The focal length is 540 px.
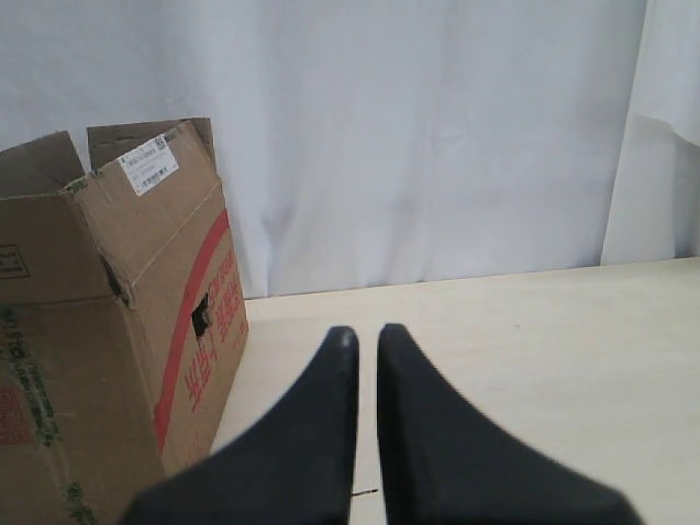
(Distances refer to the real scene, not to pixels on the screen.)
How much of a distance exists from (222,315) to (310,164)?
0.224m

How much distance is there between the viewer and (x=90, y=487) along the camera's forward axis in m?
0.355

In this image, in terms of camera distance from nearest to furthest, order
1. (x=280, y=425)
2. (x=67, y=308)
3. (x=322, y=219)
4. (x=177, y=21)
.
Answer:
(x=280, y=425) < (x=67, y=308) < (x=177, y=21) < (x=322, y=219)

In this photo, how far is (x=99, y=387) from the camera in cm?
32.7

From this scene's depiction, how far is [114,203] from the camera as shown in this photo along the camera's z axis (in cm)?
33.6

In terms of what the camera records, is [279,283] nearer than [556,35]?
No

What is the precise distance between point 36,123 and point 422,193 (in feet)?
1.509

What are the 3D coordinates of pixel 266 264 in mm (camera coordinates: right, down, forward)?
(-107, 2, 696)

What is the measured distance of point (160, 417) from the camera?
352mm

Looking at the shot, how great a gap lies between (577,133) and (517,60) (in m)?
0.115

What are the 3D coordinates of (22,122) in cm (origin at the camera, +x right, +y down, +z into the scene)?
(-37.9, -16.3, 62.7)

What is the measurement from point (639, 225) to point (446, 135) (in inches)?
10.71

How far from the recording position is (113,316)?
0.310 metres

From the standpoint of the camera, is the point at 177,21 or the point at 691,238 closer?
the point at 177,21

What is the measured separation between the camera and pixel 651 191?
0.663 meters

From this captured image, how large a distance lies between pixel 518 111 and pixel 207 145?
1.161 ft

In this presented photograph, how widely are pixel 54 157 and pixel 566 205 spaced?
57.8 centimetres

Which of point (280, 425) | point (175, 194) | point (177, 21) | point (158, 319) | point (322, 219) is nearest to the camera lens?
point (280, 425)

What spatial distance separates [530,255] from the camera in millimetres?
699

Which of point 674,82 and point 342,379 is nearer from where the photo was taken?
point 342,379

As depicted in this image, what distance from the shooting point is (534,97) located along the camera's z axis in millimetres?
617

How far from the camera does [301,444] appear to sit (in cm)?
7.0

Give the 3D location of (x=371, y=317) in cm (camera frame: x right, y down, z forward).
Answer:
(2.5, 6.4, 62.8)
